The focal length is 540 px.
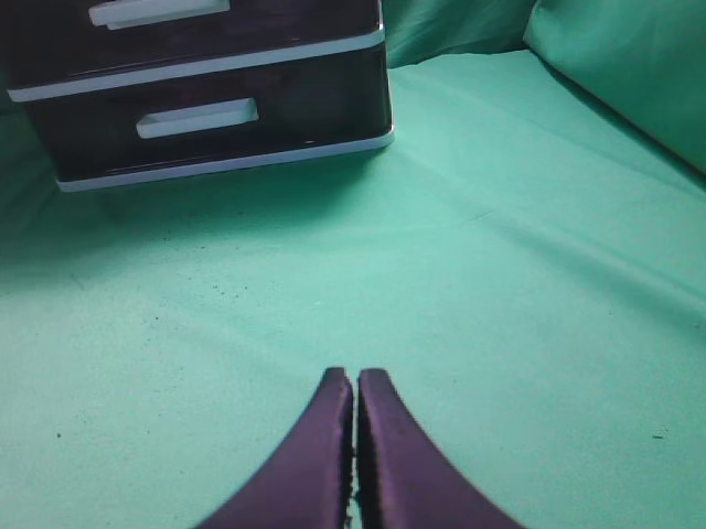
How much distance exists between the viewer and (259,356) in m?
0.317

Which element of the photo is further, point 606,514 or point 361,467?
point 606,514

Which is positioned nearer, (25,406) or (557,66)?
(25,406)

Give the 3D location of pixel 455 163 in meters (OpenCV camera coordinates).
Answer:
(0.084, -0.069, 0.460)

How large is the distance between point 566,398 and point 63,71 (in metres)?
0.450

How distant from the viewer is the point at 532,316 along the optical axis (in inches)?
12.11

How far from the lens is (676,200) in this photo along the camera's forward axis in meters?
0.373

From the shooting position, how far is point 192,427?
0.933 feet

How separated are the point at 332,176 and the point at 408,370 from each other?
0.227m

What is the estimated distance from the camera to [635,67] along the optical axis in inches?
17.13

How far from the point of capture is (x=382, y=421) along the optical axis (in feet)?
0.298

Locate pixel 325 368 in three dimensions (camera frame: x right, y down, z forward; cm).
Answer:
(-1.6, 6.9, 30.1)

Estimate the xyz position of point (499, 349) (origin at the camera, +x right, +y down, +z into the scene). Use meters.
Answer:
(0.077, 0.057, 0.293)

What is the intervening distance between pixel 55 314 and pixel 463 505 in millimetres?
379

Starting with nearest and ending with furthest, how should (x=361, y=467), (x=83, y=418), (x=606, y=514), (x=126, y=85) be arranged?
1. (x=361, y=467)
2. (x=606, y=514)
3. (x=83, y=418)
4. (x=126, y=85)

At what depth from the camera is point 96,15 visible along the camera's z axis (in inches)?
16.89

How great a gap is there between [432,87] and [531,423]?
0.425 m

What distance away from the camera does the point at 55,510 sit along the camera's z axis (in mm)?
258

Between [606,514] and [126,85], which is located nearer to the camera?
[606,514]

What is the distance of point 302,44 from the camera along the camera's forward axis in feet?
1.467

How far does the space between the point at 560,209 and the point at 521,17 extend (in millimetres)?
378

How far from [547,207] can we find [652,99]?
0.426 ft

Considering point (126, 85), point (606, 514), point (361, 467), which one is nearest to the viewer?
point (361, 467)
